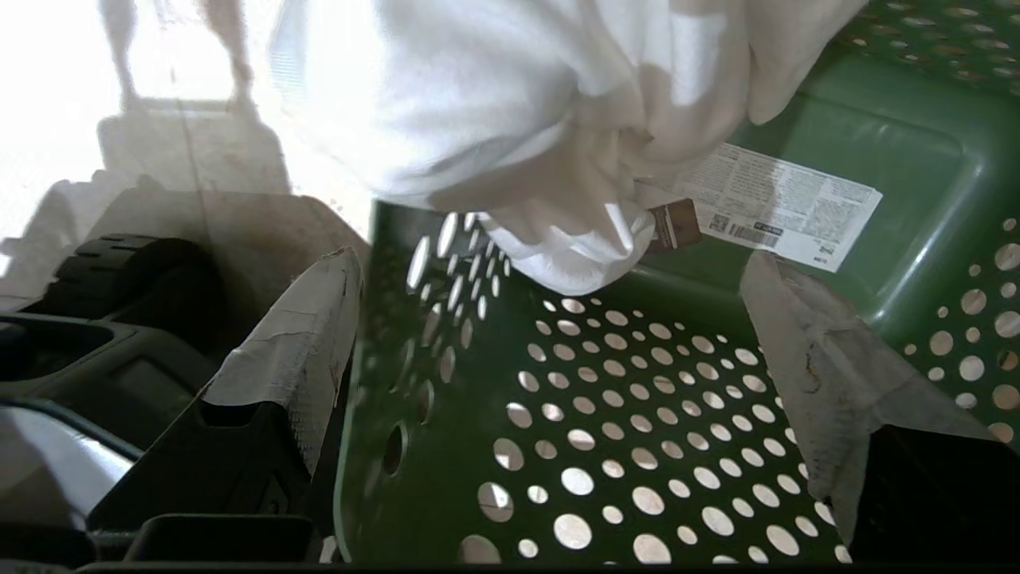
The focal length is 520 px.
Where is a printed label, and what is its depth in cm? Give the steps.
Location: (781, 206)
Opposite edges: (679, 177), (860, 232)
Apparent size = √((860 - 679)² + (232 - 177)²) = 189 px
True size ≈ 14.2 cm
Distance = focal length · true size / apparent size = 520 · 14.2 / 189 = 39.1 cm
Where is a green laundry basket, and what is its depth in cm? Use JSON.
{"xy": [637, 446], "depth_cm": 29.7}
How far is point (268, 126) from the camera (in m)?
0.418
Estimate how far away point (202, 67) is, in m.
0.405
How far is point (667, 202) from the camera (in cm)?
39.2
